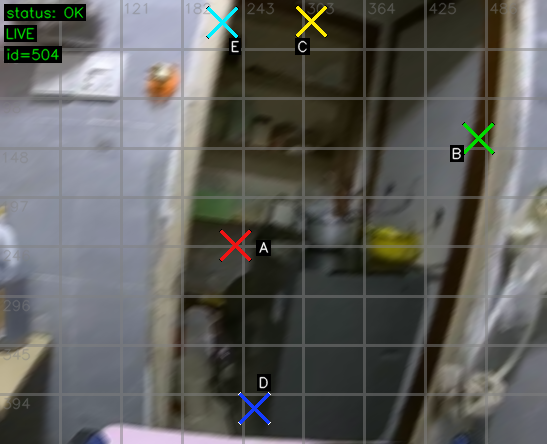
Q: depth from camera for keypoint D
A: 139.0 centimetres
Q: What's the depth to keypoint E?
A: 72.4 centimetres
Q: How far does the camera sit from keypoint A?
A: 205.9 centimetres
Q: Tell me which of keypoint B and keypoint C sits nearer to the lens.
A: Keypoint B
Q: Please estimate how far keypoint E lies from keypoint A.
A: 143.3 centimetres
